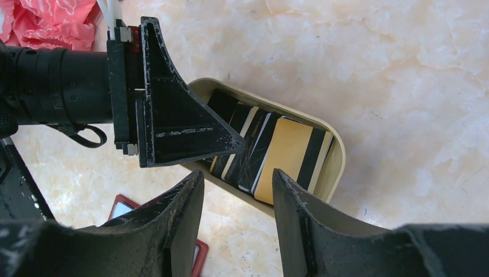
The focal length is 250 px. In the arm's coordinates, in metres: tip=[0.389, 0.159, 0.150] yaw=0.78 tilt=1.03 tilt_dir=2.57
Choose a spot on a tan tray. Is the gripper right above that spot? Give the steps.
Tan tray: at (202, 86)
Going straight down, the gripper lands at: (282, 173)
Error right in the image: about -0.083 m
Error up in the image: about 0.098 m
Image right, in the arm's axes = (cos(yaw), sin(yaw)) = (cos(0.78), sin(0.78)) = (0.711, 0.703)
Image up, in the arm's axes = (-sin(yaw), cos(yaw)) = (-0.703, 0.711)
Move = error right * image right + error up * image up = -0.083 * (0.711, 0.703) + 0.098 * (-0.703, 0.711) = (-0.128, 0.011) m
New position = tip + move = (0.389, 0.159) + (-0.128, 0.011) = (0.261, 0.170) m
Length of the move = sqrt((-0.128)^2 + 0.011^2) = 0.128 m
Lined up (within 0.02 m)? 0.128 >= 0.02, so no
